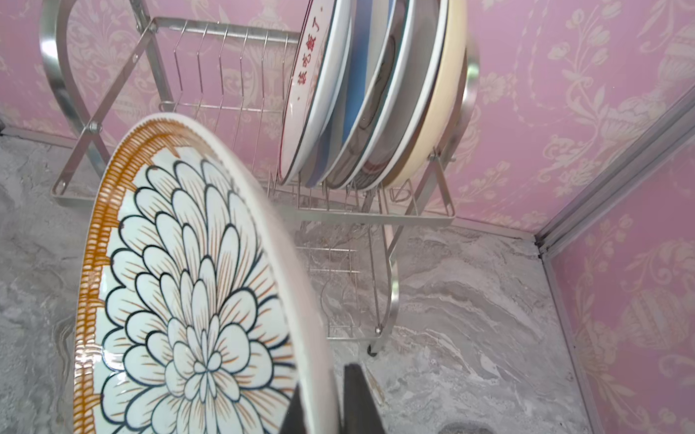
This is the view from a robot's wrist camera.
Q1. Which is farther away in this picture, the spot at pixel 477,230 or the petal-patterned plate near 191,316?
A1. The spot at pixel 477,230

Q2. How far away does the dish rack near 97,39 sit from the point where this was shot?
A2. 503 millimetres

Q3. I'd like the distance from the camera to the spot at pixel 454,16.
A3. 212 millimetres

